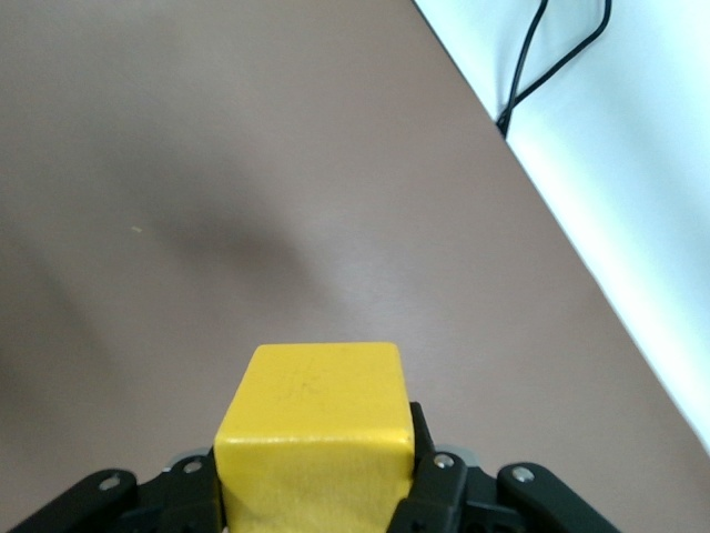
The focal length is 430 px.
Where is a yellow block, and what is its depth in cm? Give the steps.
Pixel: (314, 441)
Edges: (215, 438), (413, 438)
Apparent span = 413 - 215 = 198 px
True span ≈ 5.0 cm
Distance = focal length · true span / apparent span = 430 · 5.0 / 198 = 10.9 cm
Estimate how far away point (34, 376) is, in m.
0.353
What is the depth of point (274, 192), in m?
0.377
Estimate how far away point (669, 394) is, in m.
0.433
